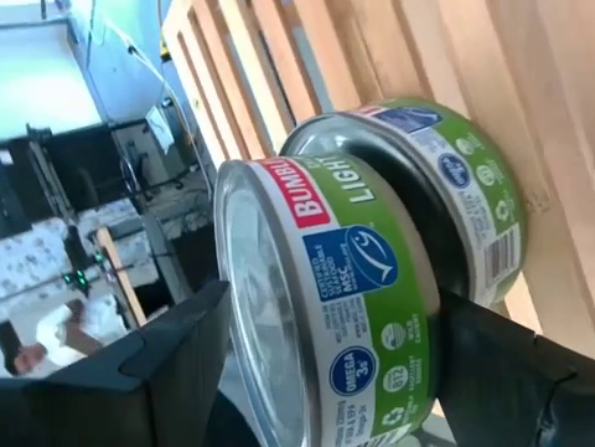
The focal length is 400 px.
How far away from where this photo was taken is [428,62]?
133mm

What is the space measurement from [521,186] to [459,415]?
73 mm

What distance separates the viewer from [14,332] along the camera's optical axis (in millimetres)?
3245

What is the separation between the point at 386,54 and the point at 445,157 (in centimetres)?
6.1

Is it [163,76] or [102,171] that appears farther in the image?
[102,171]

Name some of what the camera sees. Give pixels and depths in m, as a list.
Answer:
- green-labelled tin (322, 309): 0.077 m

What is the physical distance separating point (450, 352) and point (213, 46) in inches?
8.49

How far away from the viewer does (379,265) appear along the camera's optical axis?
0.082 metres

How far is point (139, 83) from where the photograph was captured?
327.2 centimetres

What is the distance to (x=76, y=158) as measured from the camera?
300.8cm

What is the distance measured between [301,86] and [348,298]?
133mm

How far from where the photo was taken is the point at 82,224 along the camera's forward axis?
3.086 metres

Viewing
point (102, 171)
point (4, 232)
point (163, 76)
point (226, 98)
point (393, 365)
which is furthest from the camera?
point (102, 171)

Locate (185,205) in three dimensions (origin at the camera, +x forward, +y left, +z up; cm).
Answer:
(308.6, 86.8, 13.9)

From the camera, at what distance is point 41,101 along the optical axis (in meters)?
3.772

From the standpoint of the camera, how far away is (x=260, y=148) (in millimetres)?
236

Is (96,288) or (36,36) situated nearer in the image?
(96,288)

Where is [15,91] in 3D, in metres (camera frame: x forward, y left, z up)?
(3.684, 2.646, 1.239)
